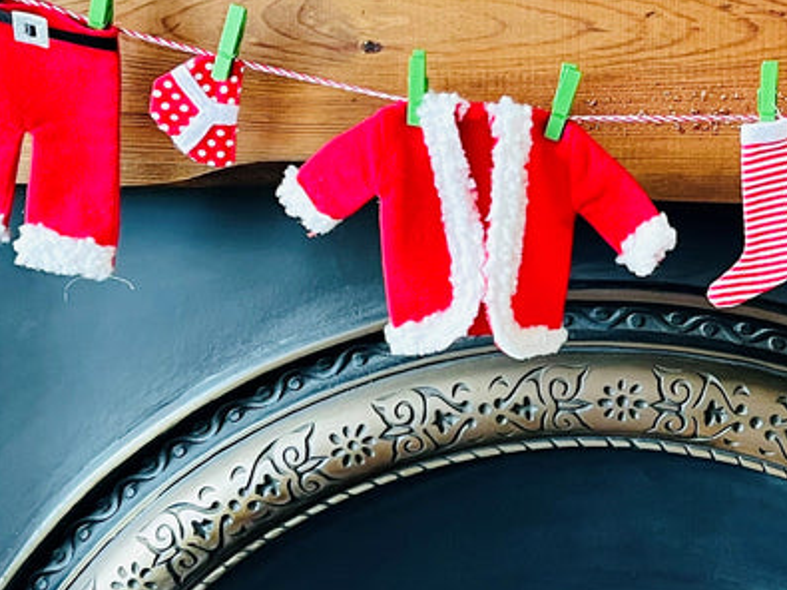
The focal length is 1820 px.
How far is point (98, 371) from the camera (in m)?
1.14
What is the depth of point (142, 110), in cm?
104.5
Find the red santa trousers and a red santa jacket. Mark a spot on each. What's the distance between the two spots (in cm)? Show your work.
Red santa trousers: pixel (60, 128), depth ≈ 100.0 cm
Red santa jacket: pixel (475, 218), depth ≈ 101.3 cm
Offset across the image ≈ 23.1 cm
Depth offset = 101.3 − 100.0 = 1.3 cm
Total distance = √(offset across the image² + depth offset²) = √(23.1² + 1.3²) = 23.1 cm
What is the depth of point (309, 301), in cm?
112.6
